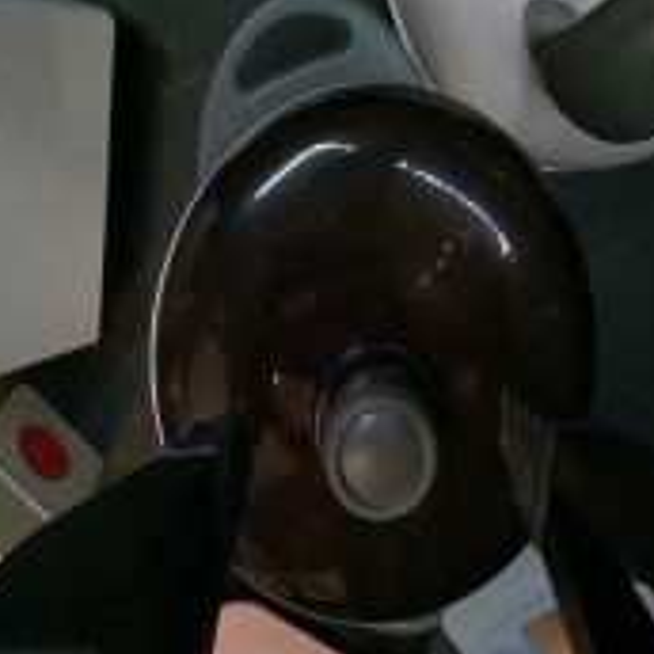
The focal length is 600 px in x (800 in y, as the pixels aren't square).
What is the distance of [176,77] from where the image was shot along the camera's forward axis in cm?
19.1

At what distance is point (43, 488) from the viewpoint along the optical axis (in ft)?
0.636

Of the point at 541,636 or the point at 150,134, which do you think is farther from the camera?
the point at 541,636

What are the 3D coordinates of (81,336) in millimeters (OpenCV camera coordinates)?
(-74, 2, 181)

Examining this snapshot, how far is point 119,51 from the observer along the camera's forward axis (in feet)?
0.616

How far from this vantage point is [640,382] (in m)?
0.233

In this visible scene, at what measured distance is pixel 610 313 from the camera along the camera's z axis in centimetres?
22.5

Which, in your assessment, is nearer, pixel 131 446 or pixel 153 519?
pixel 153 519

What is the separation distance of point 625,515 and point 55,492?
0.175 meters

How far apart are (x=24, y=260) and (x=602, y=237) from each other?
191mm

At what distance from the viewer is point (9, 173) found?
14.9 centimetres

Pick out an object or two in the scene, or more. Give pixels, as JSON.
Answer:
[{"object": "pot lid", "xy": [374, 268]}]

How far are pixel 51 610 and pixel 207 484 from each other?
42mm

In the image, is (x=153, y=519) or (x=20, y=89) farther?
(x=20, y=89)

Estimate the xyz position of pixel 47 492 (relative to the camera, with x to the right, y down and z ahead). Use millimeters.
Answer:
(-91, 41, 195)

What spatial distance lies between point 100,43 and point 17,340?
0.209ft

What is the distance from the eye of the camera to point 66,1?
0.156 m

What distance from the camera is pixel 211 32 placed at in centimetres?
18.7
